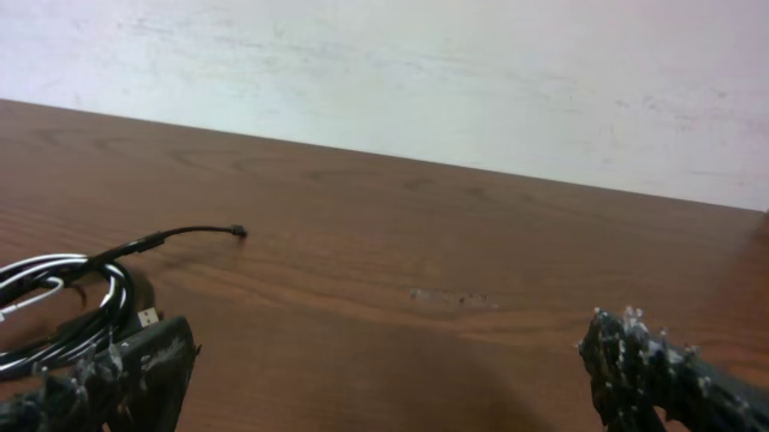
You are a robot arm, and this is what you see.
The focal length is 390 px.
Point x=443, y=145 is 2.5cm above the table.
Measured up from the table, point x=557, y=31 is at 20.3cm.
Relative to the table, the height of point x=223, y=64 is 10.4cm.
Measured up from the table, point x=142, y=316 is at 0.0cm.
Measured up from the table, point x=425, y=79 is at 12.0cm.
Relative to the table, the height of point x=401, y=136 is 3.0cm.
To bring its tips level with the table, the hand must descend 16.5cm.
